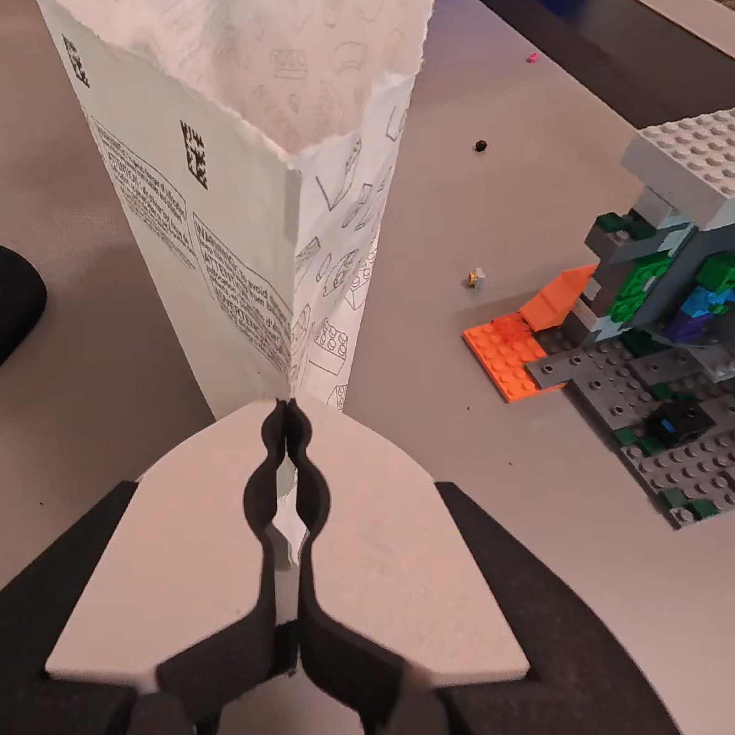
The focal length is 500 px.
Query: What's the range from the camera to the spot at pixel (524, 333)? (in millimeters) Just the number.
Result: 288
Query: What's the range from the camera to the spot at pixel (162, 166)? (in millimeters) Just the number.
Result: 121
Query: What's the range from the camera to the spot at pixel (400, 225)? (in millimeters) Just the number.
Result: 347
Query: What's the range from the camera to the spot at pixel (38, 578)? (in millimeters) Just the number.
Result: 65
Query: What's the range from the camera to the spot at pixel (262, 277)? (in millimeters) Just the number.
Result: 114
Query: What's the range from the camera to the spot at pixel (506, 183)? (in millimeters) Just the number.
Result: 382
